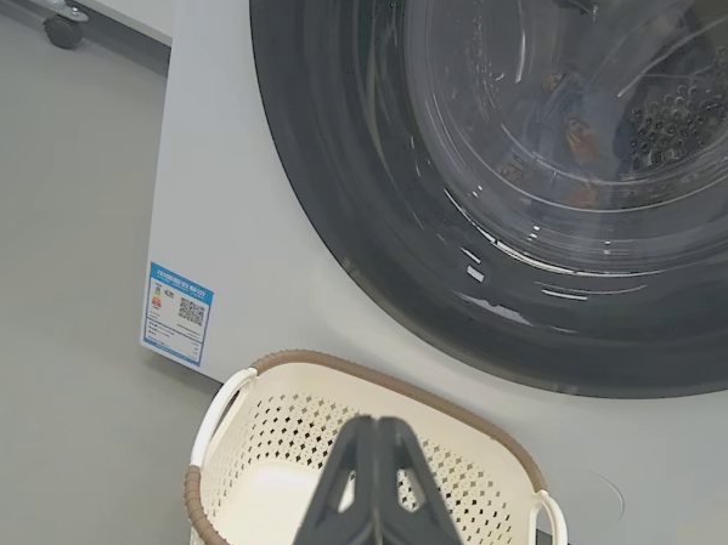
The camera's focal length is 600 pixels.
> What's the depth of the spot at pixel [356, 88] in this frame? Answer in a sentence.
From the lens, the spot at pixel [356, 88] is about 43.1 centimeters away.
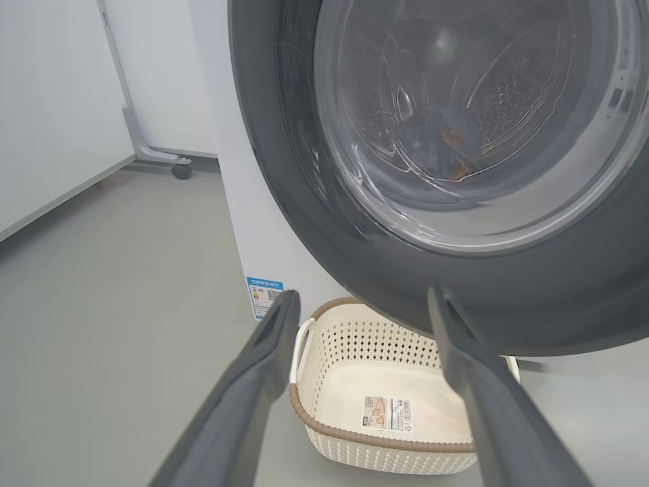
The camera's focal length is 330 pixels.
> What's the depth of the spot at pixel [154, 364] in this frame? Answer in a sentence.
From the lens, the spot at pixel [154, 364] is about 51.0 centimeters away.
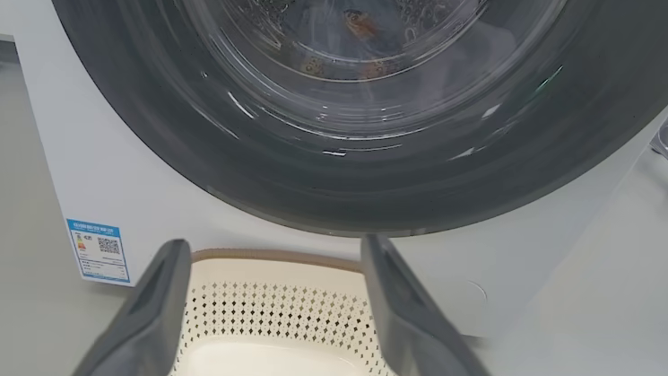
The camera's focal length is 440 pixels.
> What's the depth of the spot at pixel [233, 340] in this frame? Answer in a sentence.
From the lens, the spot at pixel [233, 340] is about 51.5 centimeters away.
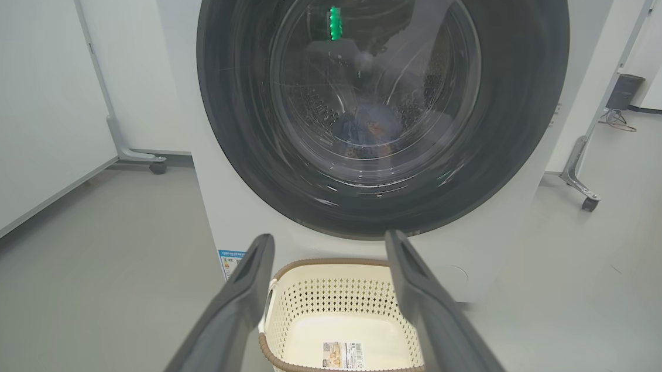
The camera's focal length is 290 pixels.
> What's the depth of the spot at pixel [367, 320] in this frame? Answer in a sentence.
From the lens, the spot at pixel [367, 320] is about 57.2 centimeters away.
